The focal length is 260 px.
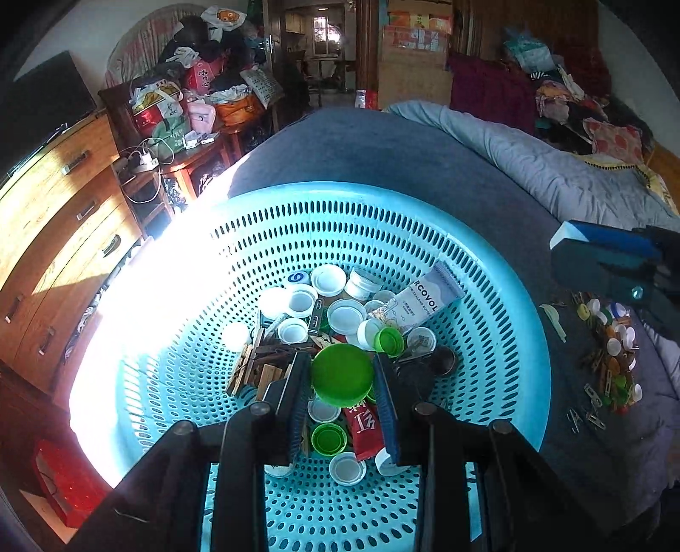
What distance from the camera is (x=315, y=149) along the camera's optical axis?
625mm

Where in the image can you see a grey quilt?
(553,170)

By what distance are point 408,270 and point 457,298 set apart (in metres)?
0.071

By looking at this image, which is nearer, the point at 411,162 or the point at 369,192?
the point at 369,192

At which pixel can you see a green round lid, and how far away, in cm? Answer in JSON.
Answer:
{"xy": [342, 378], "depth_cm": 11.1}

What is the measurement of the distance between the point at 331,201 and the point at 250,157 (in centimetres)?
46.7

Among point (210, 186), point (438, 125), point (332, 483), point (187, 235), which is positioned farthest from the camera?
point (438, 125)

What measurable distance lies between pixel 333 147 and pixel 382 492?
73.8 centimetres

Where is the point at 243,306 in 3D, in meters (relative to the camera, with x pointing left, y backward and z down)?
(0.113, -0.288, 0.018)

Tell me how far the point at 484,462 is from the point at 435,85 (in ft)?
5.527

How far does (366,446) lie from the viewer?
185 mm

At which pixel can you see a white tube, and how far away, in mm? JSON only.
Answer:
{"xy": [421, 304], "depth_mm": 255}

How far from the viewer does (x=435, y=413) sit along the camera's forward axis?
73mm

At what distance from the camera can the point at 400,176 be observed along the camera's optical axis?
0.540 meters

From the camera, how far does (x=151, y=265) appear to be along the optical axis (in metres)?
0.216

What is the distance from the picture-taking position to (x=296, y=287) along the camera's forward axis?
0.978ft

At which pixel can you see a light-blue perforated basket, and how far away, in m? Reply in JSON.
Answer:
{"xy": [502, 306], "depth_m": 0.195}

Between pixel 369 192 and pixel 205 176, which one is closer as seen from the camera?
pixel 369 192

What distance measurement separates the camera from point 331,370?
114mm

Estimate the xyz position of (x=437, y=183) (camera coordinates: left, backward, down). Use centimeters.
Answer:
(-22.4, -53.2, -24.9)

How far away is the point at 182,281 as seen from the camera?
24.3cm
